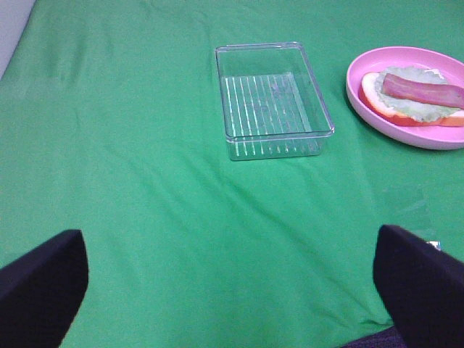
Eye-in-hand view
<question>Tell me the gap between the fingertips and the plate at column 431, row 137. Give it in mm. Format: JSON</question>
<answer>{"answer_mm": 422}</answer>
